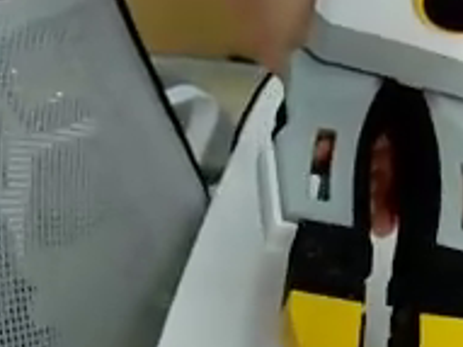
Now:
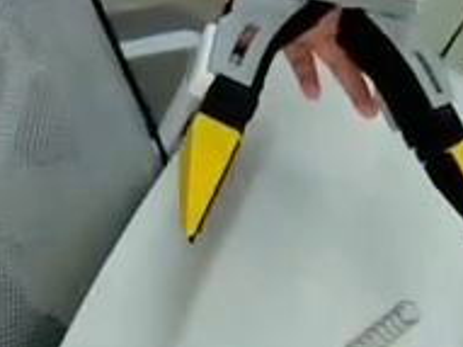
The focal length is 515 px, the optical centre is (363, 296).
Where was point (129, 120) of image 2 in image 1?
[174, 153]
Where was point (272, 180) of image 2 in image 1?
hidden
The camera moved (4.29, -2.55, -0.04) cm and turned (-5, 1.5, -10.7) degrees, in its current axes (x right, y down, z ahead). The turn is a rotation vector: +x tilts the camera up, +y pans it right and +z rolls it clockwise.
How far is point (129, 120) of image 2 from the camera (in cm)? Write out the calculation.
Same point in image 1: (174, 153)
Lens distortion: too large to triangulate
Depth by eye ≈ 29.1 cm
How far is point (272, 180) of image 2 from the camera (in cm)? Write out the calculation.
Same point in image 1: hidden, so can't triangulate
Depth by eye ≈ 34.5 cm
